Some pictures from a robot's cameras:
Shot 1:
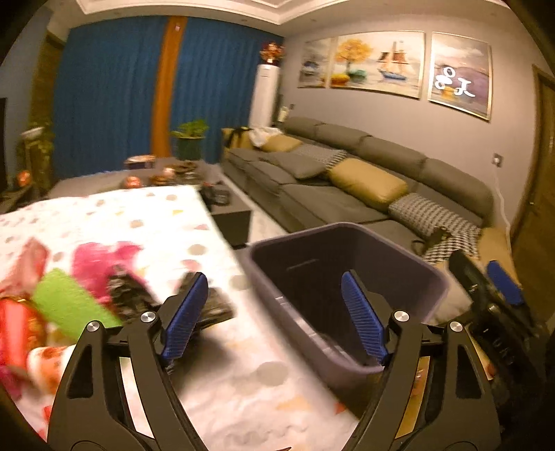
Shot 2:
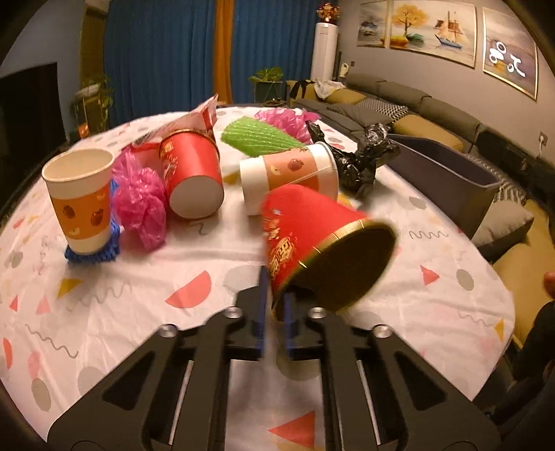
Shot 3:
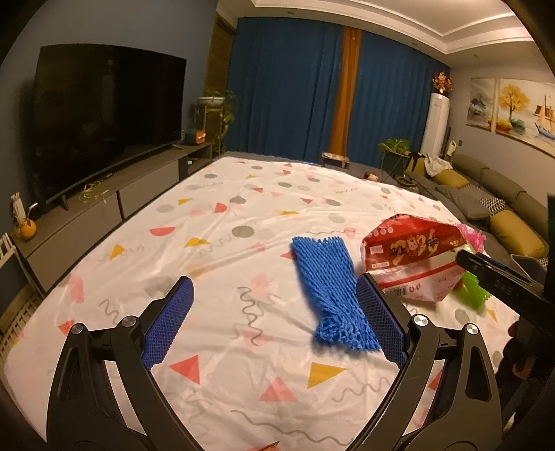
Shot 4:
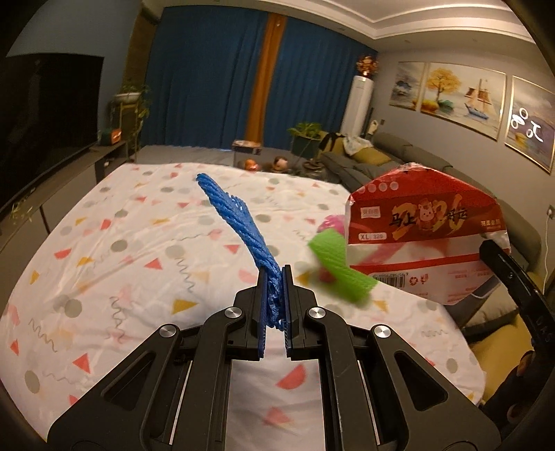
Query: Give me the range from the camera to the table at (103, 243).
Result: 263 millimetres
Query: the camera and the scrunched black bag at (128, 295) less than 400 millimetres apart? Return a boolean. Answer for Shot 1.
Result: True
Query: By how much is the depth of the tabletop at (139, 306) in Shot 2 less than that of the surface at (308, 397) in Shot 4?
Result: 38 millimetres
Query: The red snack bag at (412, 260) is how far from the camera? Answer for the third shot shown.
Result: 219 millimetres
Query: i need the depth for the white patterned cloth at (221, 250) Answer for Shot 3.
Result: 258 millimetres
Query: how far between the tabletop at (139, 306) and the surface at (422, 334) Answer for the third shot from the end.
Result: 208 millimetres
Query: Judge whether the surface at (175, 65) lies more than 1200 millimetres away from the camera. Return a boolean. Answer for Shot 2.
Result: True
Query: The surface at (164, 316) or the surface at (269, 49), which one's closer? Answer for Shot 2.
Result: The surface at (164, 316)
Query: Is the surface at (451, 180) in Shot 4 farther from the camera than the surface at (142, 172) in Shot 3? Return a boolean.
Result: False
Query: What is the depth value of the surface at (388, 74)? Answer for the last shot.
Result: 2371 millimetres
